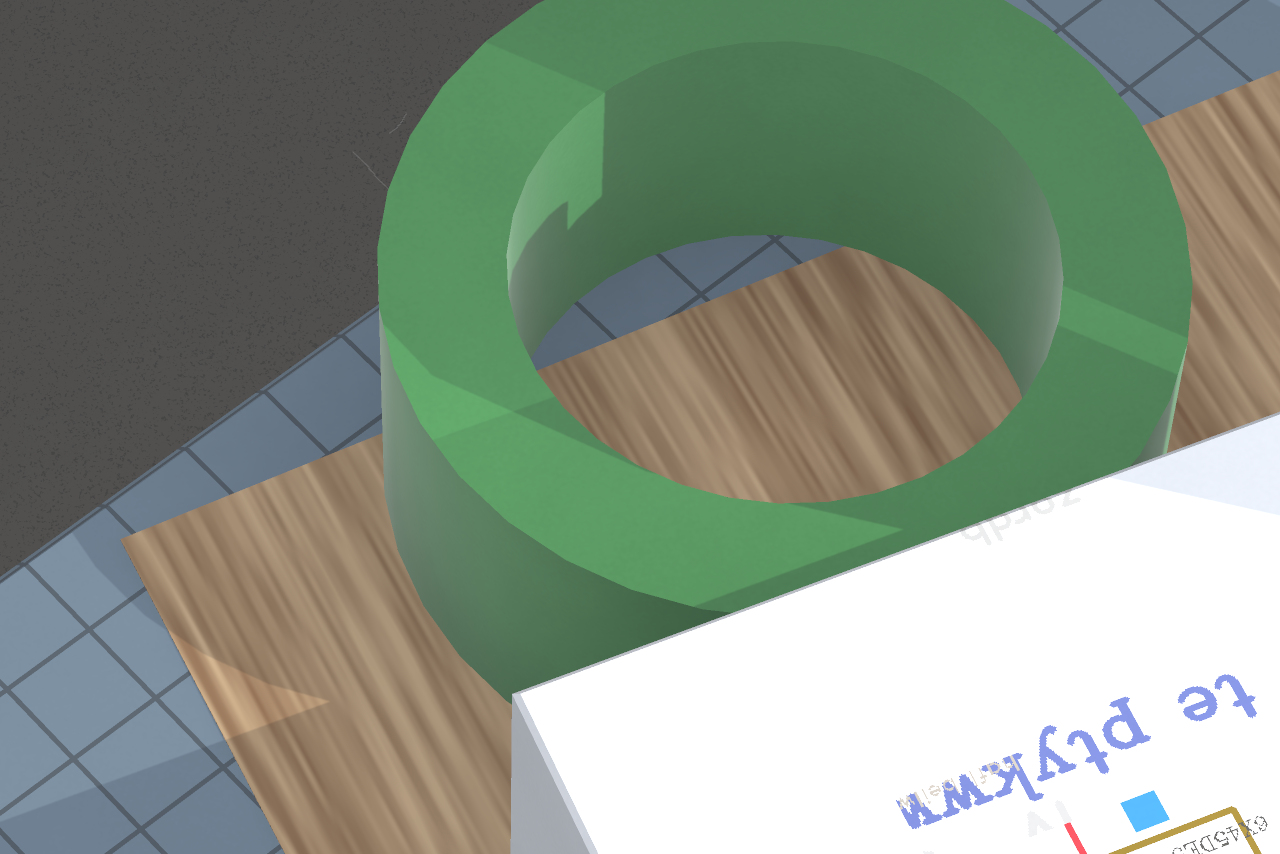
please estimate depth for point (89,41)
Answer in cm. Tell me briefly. About 196.1 cm from the camera.
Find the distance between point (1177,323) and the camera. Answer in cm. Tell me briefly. I'd estimate 77.5 cm.
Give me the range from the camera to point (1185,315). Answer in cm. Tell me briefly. 77.5 cm.
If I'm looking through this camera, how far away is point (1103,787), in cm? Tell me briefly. The camera is 70.8 cm from point (1103,787).
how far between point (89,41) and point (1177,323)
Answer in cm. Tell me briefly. Approximately 122.0 cm.
